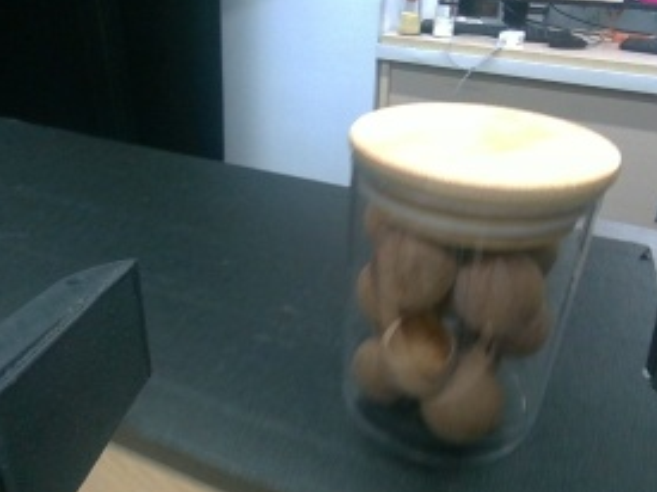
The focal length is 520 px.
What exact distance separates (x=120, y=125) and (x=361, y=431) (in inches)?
57.79

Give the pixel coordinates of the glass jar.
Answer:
[479, 283]

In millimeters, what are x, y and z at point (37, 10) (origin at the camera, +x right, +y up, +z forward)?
(-705, 572, 1276)

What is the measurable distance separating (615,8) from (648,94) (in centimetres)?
38.9

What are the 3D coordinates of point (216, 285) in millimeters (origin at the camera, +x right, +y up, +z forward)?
(-48, -17, 225)

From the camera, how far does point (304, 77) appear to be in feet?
5.097

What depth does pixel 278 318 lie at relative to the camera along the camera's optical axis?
0.675 feet

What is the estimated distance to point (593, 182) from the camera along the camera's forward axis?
0.376ft

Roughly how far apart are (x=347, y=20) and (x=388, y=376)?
1.440 meters

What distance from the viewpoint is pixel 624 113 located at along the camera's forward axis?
1.239 meters

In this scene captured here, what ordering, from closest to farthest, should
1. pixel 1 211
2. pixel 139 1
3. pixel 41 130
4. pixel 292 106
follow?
pixel 1 211 → pixel 41 130 → pixel 139 1 → pixel 292 106

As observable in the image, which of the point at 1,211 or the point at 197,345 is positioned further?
the point at 1,211

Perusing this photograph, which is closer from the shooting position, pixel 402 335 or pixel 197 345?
pixel 402 335

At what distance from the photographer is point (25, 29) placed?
127.7cm

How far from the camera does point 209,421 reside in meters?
0.160

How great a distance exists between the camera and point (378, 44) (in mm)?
1414

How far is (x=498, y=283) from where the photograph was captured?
122 millimetres

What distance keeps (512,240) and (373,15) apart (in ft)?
4.658
